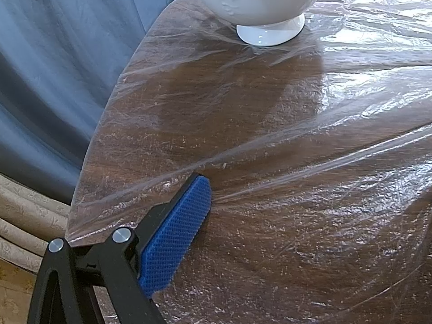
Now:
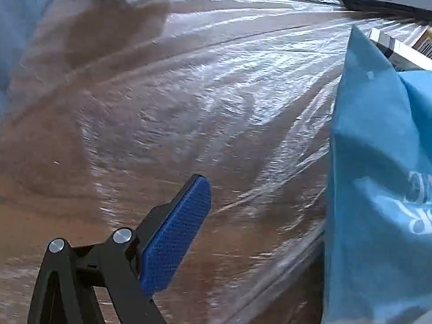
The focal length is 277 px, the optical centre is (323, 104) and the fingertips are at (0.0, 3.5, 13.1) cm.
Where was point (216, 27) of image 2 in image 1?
[410, 101]
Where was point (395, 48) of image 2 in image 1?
out of view
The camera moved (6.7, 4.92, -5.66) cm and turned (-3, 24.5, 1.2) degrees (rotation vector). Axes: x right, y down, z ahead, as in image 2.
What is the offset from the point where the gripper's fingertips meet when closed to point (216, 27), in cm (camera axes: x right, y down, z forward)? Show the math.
In image 1: (410, 101)
Lens distortion: too large to triangulate
Depth ≈ 19.0 cm
Right of the camera ≈ -8.0 cm
Down from the camera ≈ -5.7 cm
From the fingertips = (right, down, depth) - fingertips = (-8.0, -5.7, 19.0) - (0.0, 3.5, 13.1) = (-8.0, -9.2, 5.9) cm
If I closed now, would that point be between the fingertips? no
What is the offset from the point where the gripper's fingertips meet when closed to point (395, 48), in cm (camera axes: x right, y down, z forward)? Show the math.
In image 1: out of view, so can't triangulate
Depth ≈ 17.1 cm
Right of the camera ≈ 4.6 cm
Down from the camera ≈ -3.6 cm
From the fingertips = (right, down, depth) - fingertips = (4.6, -3.6, 17.1) - (0.0, 3.5, 13.1) = (4.6, -7.1, 4.0) cm
If I closed now, would that point be between the fingertips? no
